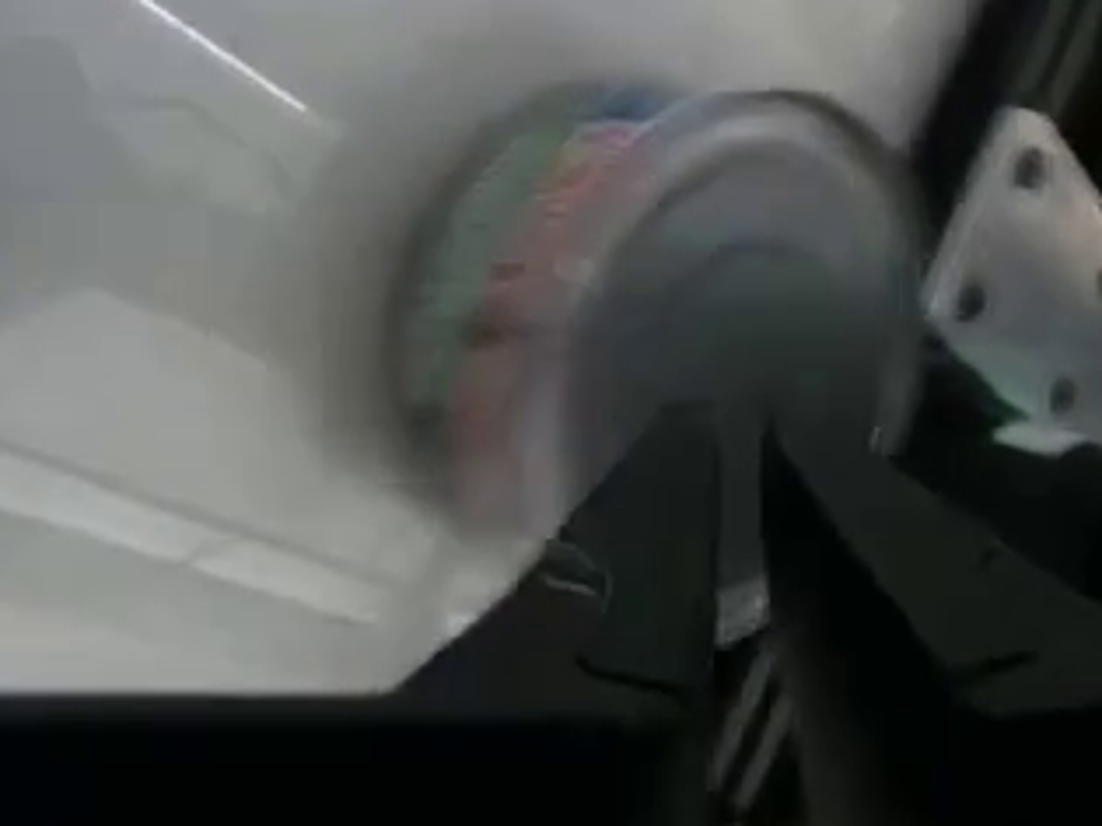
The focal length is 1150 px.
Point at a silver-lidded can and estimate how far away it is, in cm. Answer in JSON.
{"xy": [669, 253], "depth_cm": 16.1}
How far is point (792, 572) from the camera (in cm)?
9.1
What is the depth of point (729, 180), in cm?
16.6
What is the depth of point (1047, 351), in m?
0.26
